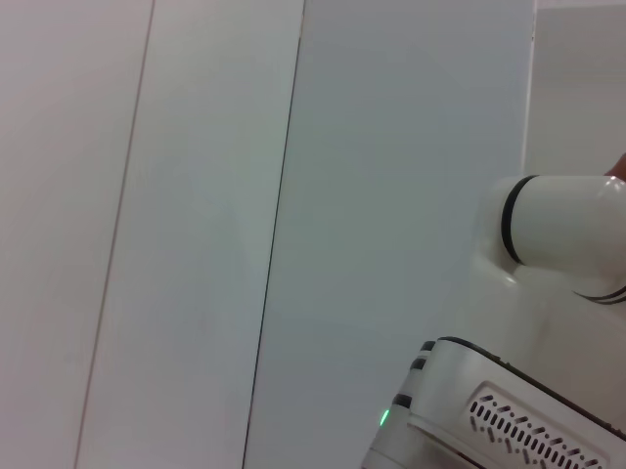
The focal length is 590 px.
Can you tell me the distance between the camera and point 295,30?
104.8 cm

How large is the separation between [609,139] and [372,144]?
1.292m

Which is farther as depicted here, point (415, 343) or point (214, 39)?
point (415, 343)

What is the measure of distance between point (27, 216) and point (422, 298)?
23.62 inches

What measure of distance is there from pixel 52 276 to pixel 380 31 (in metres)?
0.710

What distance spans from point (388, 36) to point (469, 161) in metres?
0.261

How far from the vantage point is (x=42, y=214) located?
54.2 centimetres

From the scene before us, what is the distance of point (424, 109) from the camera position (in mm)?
987

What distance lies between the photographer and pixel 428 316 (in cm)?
92.6

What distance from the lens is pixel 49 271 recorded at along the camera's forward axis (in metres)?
0.553

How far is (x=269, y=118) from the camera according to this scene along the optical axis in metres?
0.979

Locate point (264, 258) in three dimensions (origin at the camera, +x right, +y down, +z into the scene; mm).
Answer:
(-70, 35, 992)

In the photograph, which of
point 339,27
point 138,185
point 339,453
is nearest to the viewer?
point 138,185

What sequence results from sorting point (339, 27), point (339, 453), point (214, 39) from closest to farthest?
point (214, 39) < point (339, 453) < point (339, 27)

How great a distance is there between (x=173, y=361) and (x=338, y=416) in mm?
306

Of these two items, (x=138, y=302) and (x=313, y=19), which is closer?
(x=138, y=302)

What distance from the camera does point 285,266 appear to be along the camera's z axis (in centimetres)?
100.7

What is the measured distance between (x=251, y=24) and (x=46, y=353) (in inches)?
22.49

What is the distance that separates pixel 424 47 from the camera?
100.3 centimetres

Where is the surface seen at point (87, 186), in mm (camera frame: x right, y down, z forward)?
(-217, -51, 594)

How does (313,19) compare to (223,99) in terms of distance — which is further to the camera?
(313,19)

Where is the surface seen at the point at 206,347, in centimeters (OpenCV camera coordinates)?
(-13.8, 15.3, 83.0)

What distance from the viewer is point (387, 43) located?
1.021 meters
